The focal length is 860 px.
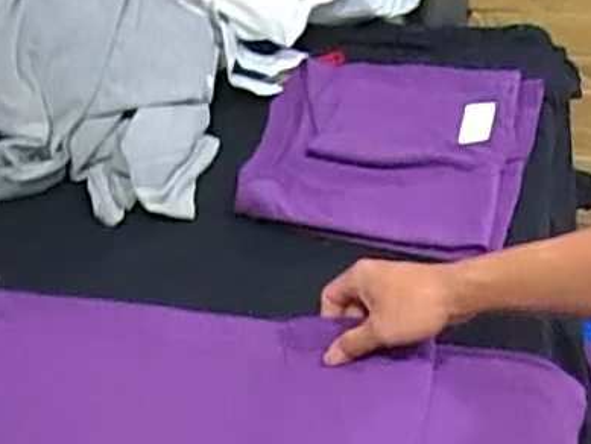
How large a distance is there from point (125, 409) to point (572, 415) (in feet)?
1.200

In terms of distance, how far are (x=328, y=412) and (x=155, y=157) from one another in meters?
0.346

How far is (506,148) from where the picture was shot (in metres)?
0.883

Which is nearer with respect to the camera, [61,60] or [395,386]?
[395,386]

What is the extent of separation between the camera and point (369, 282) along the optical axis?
0.691 meters

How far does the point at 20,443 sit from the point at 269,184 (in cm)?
34.2

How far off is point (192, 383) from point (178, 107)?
1.099ft

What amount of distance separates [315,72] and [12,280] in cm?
41.7

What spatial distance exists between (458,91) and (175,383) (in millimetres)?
464

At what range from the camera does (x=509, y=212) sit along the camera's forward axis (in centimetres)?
83.8

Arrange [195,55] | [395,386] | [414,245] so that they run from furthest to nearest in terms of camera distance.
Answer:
1. [195,55]
2. [414,245]
3. [395,386]

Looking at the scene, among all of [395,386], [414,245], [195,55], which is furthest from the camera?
[195,55]

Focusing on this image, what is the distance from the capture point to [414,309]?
2.161 ft

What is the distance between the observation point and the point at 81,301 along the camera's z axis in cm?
78.8

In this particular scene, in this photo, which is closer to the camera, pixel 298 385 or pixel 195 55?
pixel 298 385

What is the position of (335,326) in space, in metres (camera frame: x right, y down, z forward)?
(0.034, 0.088, 0.723)

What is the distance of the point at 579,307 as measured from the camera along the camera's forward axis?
1.926 feet

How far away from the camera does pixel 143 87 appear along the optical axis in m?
0.928

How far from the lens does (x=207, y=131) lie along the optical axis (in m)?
0.944

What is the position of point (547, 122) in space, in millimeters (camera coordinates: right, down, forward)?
(278, -109, 942)

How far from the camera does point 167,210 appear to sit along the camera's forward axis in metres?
0.886

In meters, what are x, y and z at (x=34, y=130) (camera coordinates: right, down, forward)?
(-0.270, -0.095, 0.893)
